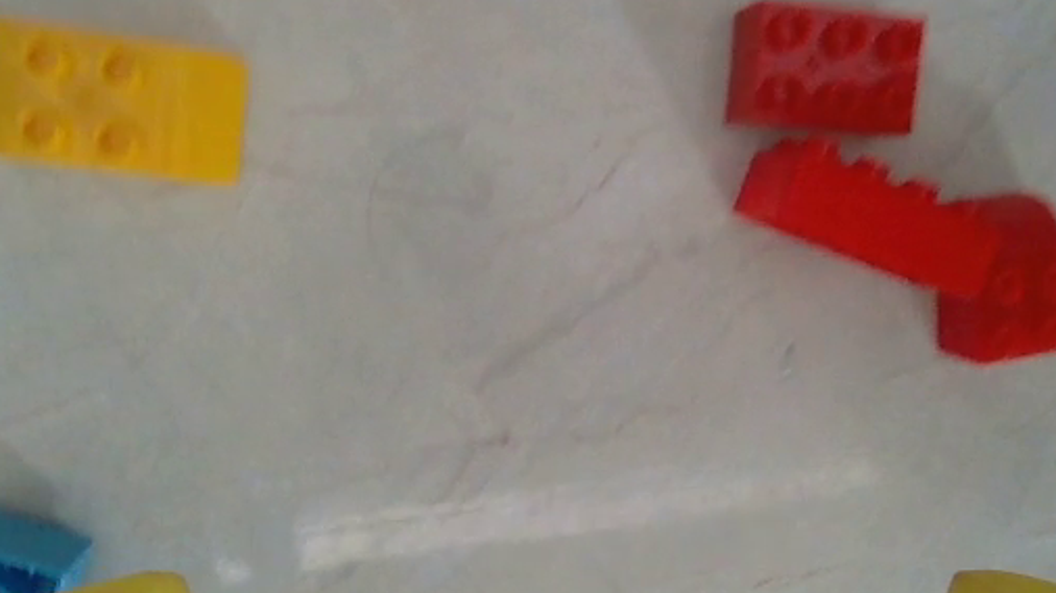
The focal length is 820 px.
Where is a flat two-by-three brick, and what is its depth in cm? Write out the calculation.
Location: (827, 67)
Endpoints: (732, 61), (919, 75)
Apparent span = √((919 - 732)² + (75 - 61)²) = 188 px
Real span ≈ 5.0 cm
Depth = focal length · real span / apparent span = 820 · 5.0 / 188 = 21.8 cm
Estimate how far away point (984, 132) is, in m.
0.249
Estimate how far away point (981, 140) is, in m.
0.250
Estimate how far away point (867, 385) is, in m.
0.256
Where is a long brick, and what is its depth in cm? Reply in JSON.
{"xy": [867, 214], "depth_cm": 21.3}
